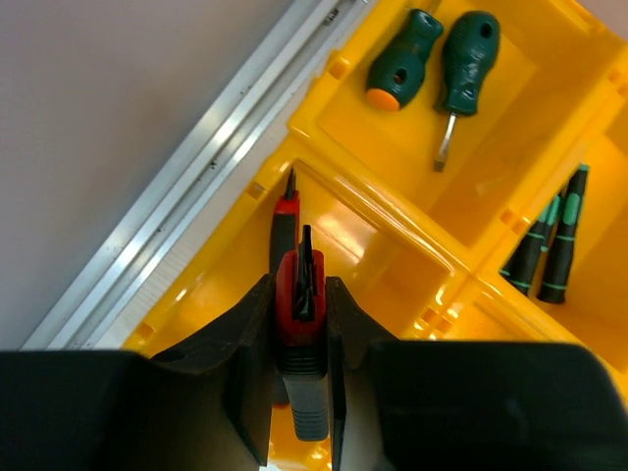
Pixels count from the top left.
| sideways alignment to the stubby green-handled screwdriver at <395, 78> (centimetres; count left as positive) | -5.2 |
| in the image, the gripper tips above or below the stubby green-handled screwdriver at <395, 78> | below |
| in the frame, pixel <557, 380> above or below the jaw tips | below |
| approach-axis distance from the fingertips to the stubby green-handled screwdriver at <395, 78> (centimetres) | 13.3 |
